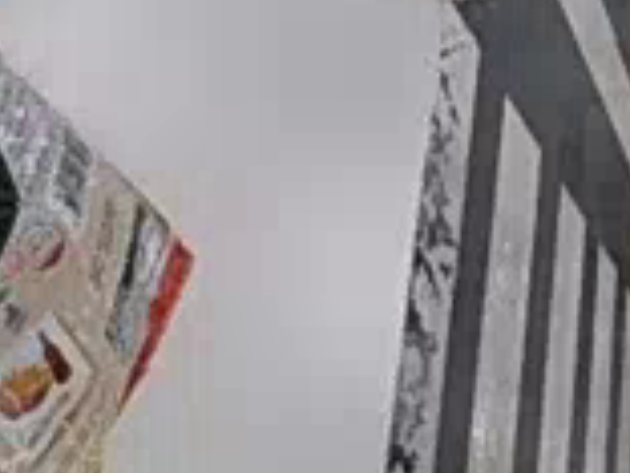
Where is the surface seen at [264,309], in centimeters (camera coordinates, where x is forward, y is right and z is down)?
(48.2, -2.8, 3.9)

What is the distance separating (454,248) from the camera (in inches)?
116.19

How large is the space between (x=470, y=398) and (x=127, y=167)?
283.5 cm

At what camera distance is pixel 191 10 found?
0.421 metres

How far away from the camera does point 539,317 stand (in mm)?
3884

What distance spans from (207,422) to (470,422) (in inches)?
109.00

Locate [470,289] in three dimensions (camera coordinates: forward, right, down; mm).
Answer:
(3089, 534, 179)

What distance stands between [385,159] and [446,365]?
91.84 inches

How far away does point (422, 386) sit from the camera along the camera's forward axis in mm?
2685

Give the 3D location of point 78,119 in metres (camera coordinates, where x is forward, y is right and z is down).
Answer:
(0.354, -0.097, -0.048)

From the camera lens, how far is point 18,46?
325 mm

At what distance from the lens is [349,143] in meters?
0.572

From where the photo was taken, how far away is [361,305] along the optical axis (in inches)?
23.12

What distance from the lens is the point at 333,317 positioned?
55.2 centimetres

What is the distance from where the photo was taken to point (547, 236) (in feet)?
13.078
